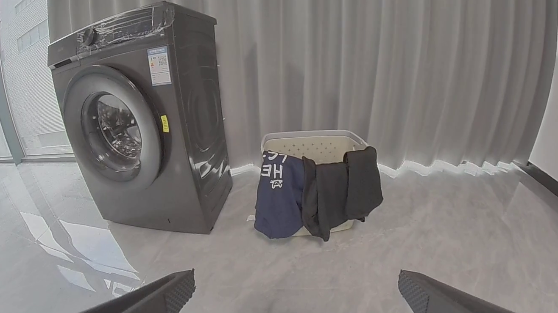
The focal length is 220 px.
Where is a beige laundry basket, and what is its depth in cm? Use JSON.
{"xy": [315, 144], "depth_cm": 93.8}
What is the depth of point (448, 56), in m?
0.99
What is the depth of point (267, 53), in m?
1.03
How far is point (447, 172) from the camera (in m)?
1.28
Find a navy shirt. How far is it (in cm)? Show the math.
Pixel: (279, 193)
Opposite edges: (257, 194), (302, 198)
Size in pixels = sqrt((302 - 257)^2 + (198 - 194)^2) = 45 px
Real size ≈ 14.1 cm
Distance = focal length * real size / size in pixels = 220 * 14.1 / 45 = 68.9 cm
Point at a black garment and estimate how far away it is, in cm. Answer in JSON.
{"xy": [341, 190], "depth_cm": 71.8}
